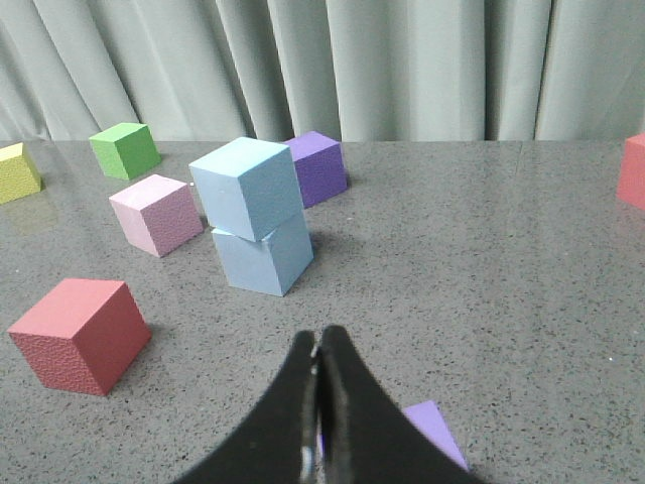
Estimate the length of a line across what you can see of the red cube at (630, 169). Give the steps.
Actual size ≈ 6.2 cm
Endpoints: (630, 137), (630, 204)
Size in the image = 204 − 137 = 67 px
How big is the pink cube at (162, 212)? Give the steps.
Actual size ≈ 8.4 cm
Endpoints: (124, 232), (192, 198)
Size in the image = √((192 − 124)² + (232 − 198)²) = 76 px
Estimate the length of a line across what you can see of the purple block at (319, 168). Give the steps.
Actual size ≈ 8.0 cm
Endpoints: (309, 133), (328, 197)
Size in the image = √((328 − 309)² + (197 − 133)²) = 67 px
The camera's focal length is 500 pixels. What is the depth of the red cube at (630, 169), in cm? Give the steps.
Distance = focal length × actual size / size in the image = 500 × 6.2 / 67 = 46.3 cm
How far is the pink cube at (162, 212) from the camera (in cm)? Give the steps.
Distance = focal length × actual size / size in the image = 500 × 8.4 / 76 = 55.3 cm
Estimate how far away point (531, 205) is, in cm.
48.5
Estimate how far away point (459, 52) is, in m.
0.58
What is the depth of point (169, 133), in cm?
83.6
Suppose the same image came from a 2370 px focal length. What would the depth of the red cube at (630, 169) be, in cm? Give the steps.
Distance = focal length × actual size / size in the image = 2370 × 6.2 / 67 = 219.3 cm
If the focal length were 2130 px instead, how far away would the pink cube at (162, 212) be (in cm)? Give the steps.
Distance = focal length × actual size / size in the image = 2130 × 8.4 / 76 = 235.4 cm
